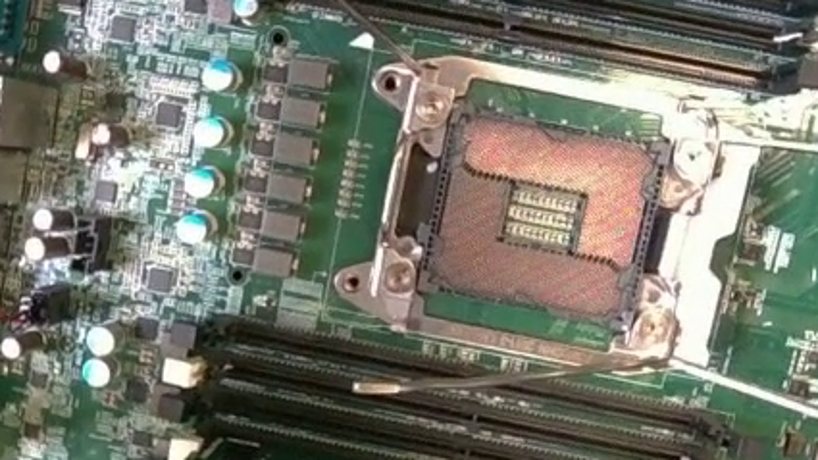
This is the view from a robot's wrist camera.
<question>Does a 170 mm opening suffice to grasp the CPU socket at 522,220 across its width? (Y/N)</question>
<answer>Y.</answer>
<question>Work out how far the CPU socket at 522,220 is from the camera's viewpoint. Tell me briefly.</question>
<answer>The estimated depth of the CPU socket at 522,220 from the camera is 8.2 in.</answer>
